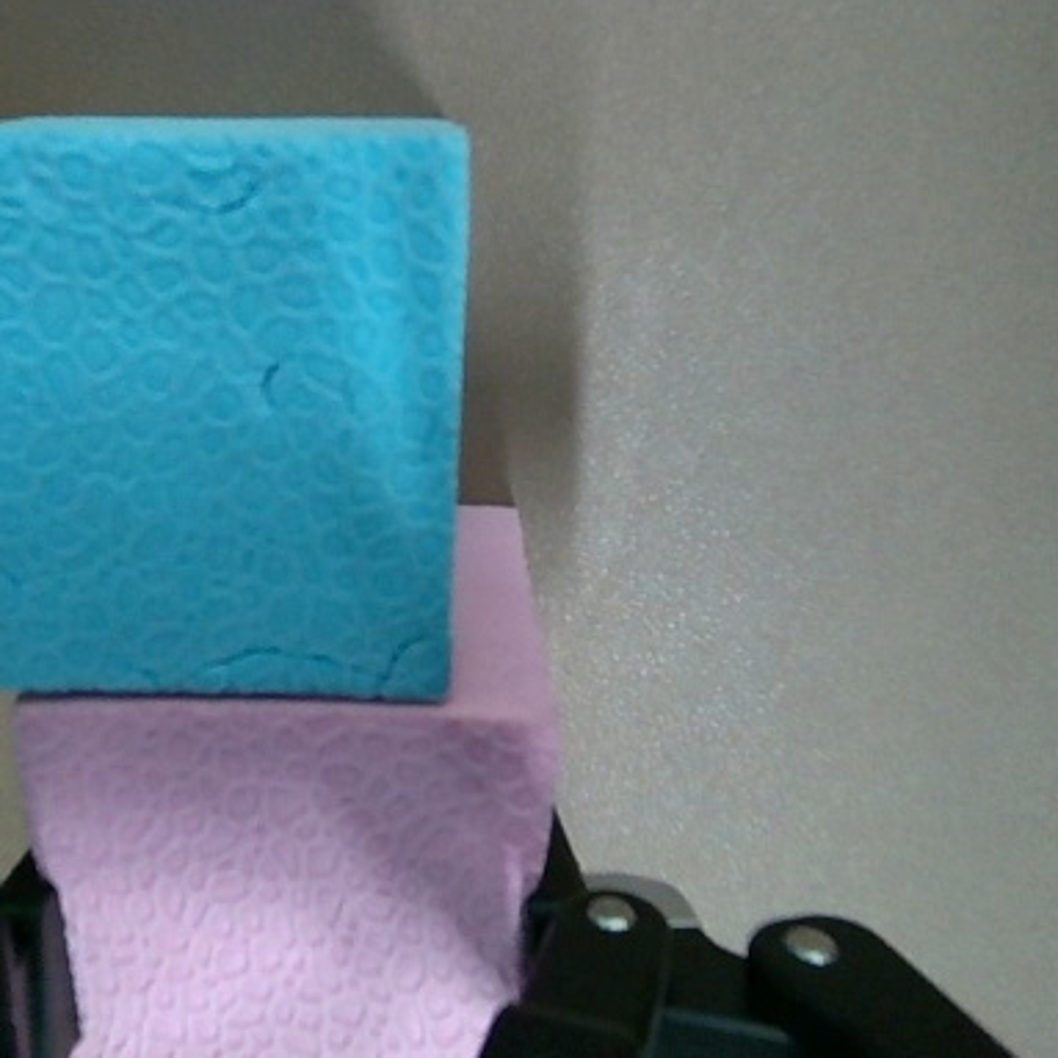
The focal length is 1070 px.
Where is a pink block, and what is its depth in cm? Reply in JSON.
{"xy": [280, 888], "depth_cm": 11.5}
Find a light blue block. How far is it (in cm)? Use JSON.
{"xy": [156, 418], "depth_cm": 10.7}
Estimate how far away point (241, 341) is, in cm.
10.5
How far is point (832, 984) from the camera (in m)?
0.100
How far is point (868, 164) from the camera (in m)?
0.158
